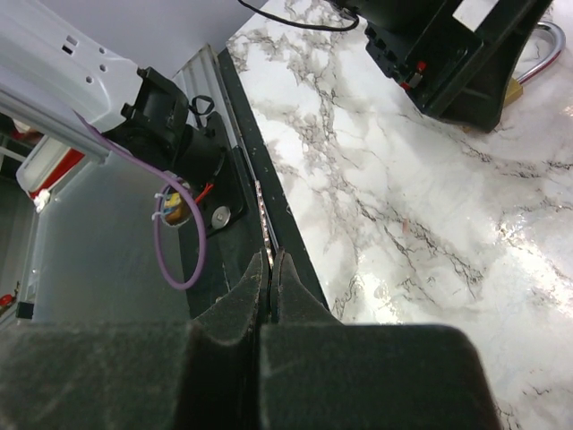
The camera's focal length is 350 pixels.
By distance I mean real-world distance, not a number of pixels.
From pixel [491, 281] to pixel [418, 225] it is 6.9 cm.
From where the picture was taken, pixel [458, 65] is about 20.3 cm away.
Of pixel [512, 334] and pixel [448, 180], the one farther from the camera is pixel [448, 180].
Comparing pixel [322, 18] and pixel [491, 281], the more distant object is pixel [322, 18].
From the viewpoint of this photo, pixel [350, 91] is 38.6 cm away.
